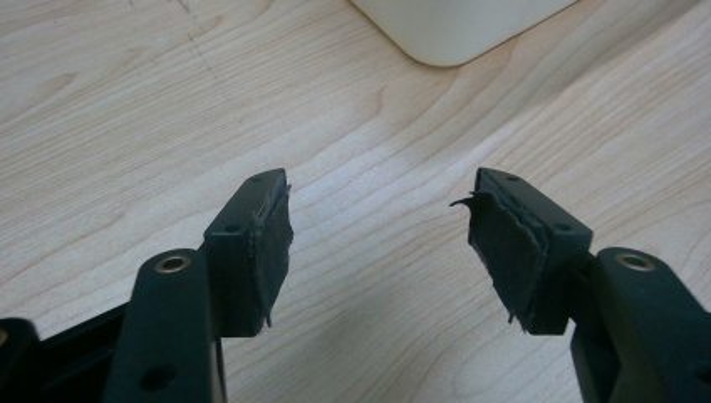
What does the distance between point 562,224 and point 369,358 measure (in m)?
0.085

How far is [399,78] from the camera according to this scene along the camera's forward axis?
19.1 cm

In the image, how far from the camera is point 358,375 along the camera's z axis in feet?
0.424

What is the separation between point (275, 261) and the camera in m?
0.090

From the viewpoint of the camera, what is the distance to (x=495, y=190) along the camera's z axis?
0.096 m

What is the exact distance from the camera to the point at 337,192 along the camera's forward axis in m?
0.162

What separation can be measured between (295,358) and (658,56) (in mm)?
242

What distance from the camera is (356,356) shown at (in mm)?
132

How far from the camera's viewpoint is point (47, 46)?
0.202 meters

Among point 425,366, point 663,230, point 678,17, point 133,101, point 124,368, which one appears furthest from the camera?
point 678,17

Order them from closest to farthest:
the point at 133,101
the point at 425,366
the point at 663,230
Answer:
the point at 425,366 → the point at 663,230 → the point at 133,101

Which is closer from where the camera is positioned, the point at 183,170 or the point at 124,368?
the point at 124,368

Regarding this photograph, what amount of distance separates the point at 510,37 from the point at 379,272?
0.155m

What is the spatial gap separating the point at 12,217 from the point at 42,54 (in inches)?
3.99

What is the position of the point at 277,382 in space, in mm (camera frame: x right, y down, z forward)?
(-28, 64, 128)

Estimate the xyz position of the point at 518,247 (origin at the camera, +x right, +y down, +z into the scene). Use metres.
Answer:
(0.038, 0.011, 0.083)

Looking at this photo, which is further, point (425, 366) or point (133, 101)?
point (133, 101)

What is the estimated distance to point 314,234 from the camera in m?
0.153

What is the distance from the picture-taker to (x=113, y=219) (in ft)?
0.512

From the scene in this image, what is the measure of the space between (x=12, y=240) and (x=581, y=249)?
0.674 ft

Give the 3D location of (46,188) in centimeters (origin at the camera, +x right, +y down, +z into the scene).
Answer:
(-14.0, -0.6, 16.3)

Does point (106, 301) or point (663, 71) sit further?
point (663, 71)

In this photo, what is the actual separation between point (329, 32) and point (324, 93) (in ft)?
0.147
